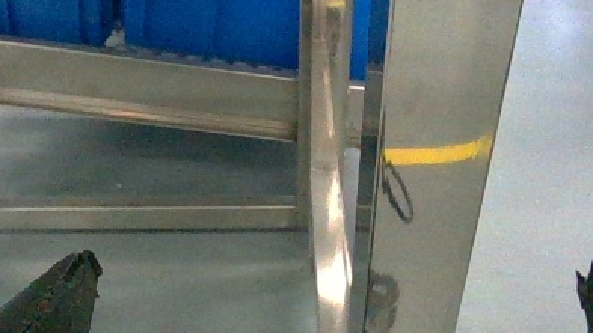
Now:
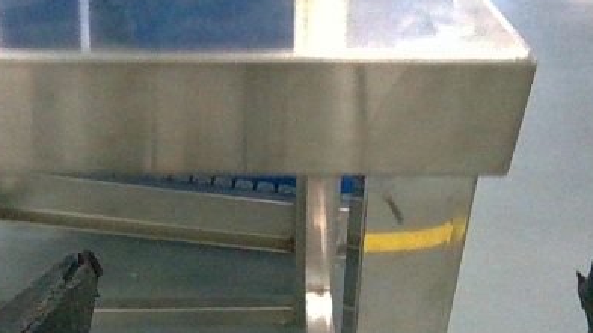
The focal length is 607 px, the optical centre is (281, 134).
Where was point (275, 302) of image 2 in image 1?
[275, 200]
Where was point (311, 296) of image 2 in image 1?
[317, 175]
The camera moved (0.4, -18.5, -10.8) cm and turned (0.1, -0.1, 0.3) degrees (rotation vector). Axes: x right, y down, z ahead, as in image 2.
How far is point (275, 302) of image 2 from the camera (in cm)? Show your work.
In image 1: (275, 200)
Lens distortion: small
With the camera's turn undone = (275, 200) rotated by (-0.1, 0.1, -0.3) degrees = (276, 201)
Shift in y = 201 - 302 = -101 px
Pixels from centre = 201 - 134 = 67 px
Depth = (focal length * move down - pixels from centre * move ahead) / shift = (607 * (-18.5) - 67 * (-10.8)) / (-101) = (-11229.5 - (-723.6)) / (-101) = -10505.9 / (-101) = 104.0 cm
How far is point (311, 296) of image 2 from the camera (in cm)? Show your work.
In image 1: (317, 175)
Lens distortion: small
With the camera's turn undone = (317, 175) rotated by (-0.1, 0.1, -0.3) degrees = (318, 176)
Shift in y = 176 - 296 = -120 px
Pixels from centre = 176 - 134 = 42 px
Depth = (focal length * move down - pixels from centre * move ahead) / shift = (607 * (-18.5) - 42 * (-10.8)) / (-120) = (-11229.5 - (-453.6)) / (-120) = -10775.9 / (-120) = 89.8 cm
